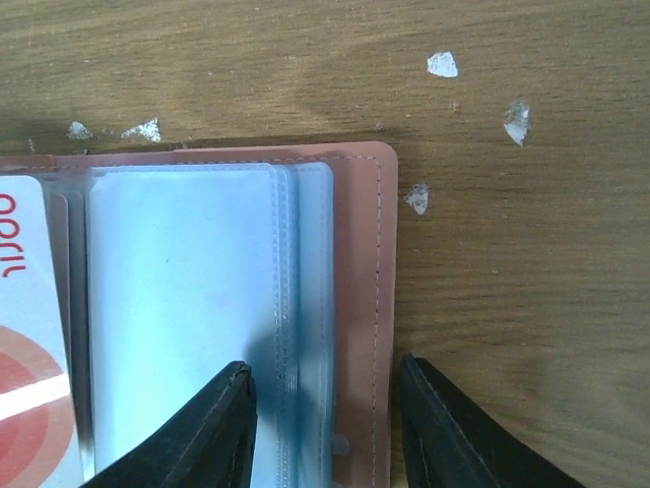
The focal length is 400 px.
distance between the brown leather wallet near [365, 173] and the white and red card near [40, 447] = 4 inches.
